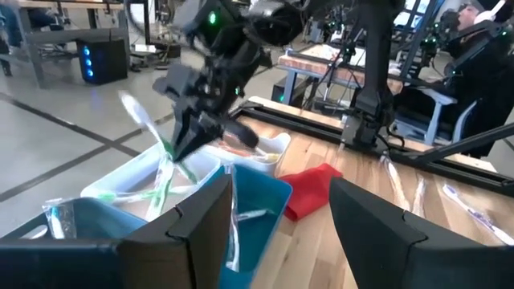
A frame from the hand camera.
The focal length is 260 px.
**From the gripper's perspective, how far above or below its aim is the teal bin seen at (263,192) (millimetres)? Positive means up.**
-170

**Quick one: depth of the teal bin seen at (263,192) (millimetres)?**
445

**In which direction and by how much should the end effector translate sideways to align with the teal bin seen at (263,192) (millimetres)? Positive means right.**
-4

